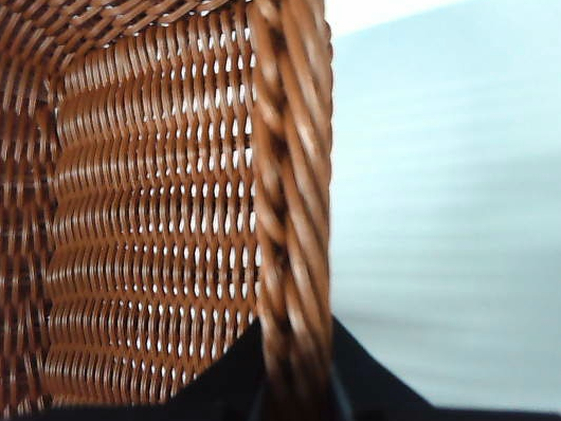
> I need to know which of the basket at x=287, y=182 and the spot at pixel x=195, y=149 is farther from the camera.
My answer is the spot at pixel x=195, y=149.
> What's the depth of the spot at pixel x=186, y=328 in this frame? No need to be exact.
It's roughly 0.19 m from the lens.
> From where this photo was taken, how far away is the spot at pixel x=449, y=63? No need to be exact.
The spot at pixel x=449, y=63 sits about 0.29 m away.
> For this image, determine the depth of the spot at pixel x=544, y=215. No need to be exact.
Maybe 0.24 m.
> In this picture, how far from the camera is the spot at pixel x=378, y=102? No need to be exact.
About 0.31 m.
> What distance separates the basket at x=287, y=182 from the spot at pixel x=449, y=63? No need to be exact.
Straight line: 0.24 m.
